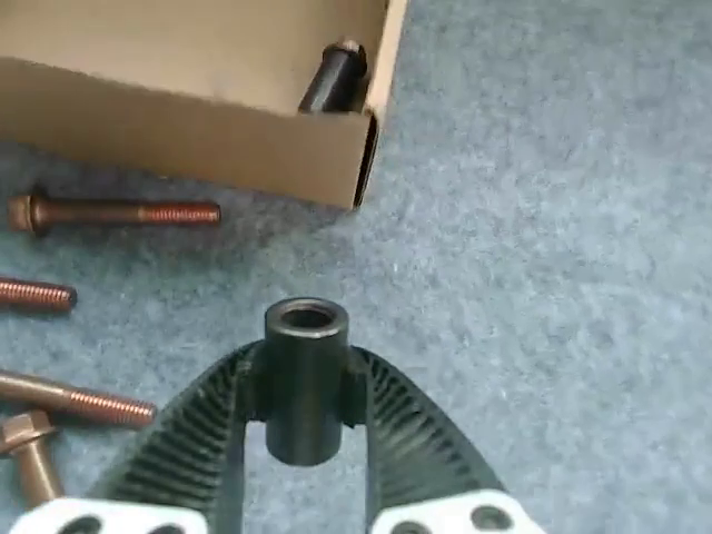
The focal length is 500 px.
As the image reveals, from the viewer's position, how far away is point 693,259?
0.687ft

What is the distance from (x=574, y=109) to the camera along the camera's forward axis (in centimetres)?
23.3

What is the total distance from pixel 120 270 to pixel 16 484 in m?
0.08

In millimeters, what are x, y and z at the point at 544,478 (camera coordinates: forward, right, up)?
(175, 67, -76)

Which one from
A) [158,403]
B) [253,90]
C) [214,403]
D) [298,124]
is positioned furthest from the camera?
[253,90]

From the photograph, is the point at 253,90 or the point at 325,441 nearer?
the point at 325,441

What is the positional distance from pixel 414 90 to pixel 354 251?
8.4cm

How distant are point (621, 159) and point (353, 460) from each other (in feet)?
0.56

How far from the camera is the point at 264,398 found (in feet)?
0.37

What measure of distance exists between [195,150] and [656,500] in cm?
20.1

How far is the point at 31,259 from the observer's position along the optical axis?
0.19 metres

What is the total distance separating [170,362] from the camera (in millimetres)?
180

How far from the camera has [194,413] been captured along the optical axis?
0.316 feet

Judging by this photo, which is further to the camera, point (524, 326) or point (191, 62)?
point (191, 62)

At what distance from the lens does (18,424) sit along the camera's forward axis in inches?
6.13

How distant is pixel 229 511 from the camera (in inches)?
3.21

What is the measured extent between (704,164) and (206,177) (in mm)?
218

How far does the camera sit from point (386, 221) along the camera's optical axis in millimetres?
206

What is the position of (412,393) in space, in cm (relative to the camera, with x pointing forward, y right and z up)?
(10.5, 1.3, -2.8)

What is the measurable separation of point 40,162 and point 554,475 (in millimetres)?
226

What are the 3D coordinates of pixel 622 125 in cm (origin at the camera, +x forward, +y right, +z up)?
(23.2, 12.5, 6.0)

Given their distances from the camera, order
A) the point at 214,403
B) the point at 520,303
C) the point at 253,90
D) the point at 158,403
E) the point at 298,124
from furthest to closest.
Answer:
the point at 253,90 > the point at 520,303 > the point at 158,403 > the point at 298,124 > the point at 214,403

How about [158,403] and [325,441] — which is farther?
[158,403]
